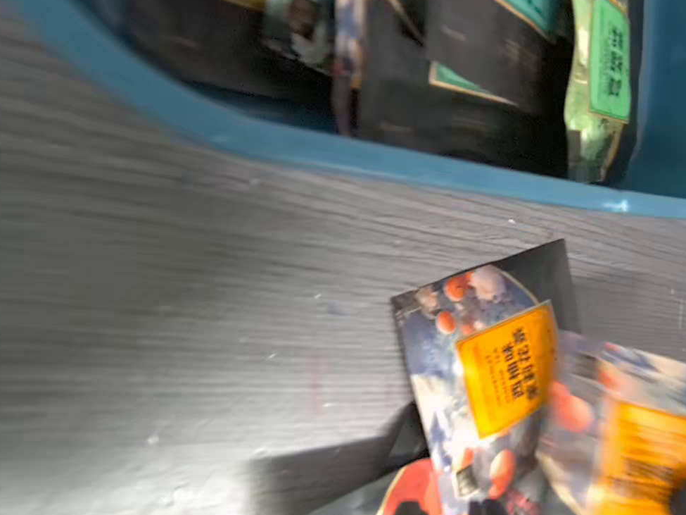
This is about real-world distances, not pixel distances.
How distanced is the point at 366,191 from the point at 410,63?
45 mm

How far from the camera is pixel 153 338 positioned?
13.9 cm

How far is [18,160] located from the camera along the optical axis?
127 mm

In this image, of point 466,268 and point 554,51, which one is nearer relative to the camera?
point 554,51

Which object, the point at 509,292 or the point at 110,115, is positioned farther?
the point at 509,292

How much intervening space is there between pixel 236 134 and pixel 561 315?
156mm

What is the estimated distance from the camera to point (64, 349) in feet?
0.432

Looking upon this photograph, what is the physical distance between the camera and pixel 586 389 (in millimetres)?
155

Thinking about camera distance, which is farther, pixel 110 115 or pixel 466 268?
pixel 466 268

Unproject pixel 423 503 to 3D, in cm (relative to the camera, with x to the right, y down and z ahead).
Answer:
(2.8, 7.7, 15.4)

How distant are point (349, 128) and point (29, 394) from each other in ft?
0.322

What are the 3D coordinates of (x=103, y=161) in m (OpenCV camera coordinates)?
(-0.057, -0.022, 0.133)

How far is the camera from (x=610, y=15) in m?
0.147

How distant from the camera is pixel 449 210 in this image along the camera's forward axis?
172 mm

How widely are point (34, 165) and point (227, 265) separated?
48 millimetres

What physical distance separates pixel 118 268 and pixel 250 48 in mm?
65

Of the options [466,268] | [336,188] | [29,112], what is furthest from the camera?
[466,268]

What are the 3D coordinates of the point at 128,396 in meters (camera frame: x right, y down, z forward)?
(-0.054, 0.034, 0.137)

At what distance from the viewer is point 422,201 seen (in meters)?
0.168

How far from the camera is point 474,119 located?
138 mm

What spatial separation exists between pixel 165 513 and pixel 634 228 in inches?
8.79

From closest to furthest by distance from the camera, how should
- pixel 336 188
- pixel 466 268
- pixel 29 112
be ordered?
pixel 29 112, pixel 336 188, pixel 466 268

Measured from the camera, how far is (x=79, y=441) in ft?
0.438
